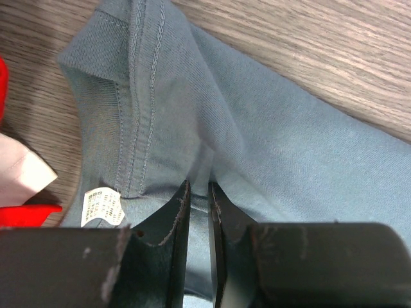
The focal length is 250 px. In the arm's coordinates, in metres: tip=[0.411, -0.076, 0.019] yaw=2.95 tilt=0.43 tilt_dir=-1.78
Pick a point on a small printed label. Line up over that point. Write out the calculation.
Small printed label: pixel (103, 207)
Going straight down, the gripper lands at: (200, 182)
Gap right in the image ≈ -0.060 m
Gap up in the image ≈ -0.016 m
Image right, in the arm's axes = (cos(yaw), sin(yaw)) = (cos(2.95), sin(2.95)) = (-0.982, 0.190)
Image up, in the arm's axes = (-sin(yaw), cos(yaw)) = (-0.190, -0.982)
Move = gap right × image right + gap up × image up = -0.060 × (-0.982, 0.190) + (-0.016) × (-0.190, -0.982) = (0.062, 0.004) m
New position = tip + move = (0.411, -0.076) + (0.062, 0.004) = (0.473, -0.072) m
Distance to move = √(0.062² + 0.004²) = 0.062 m
Already lined up (within 0.02 m)? 0.062 ≥ 0.02, so no
